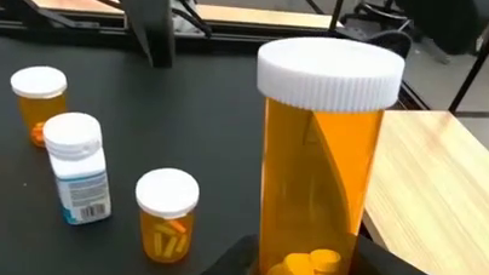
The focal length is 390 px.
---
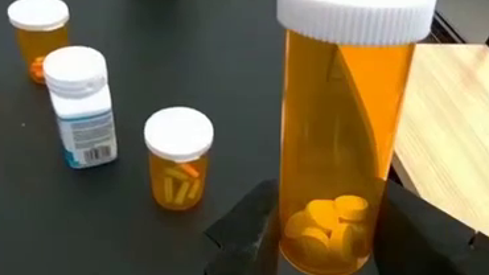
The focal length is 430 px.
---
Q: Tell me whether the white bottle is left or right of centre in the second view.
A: left
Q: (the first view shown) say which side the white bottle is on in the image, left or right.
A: left
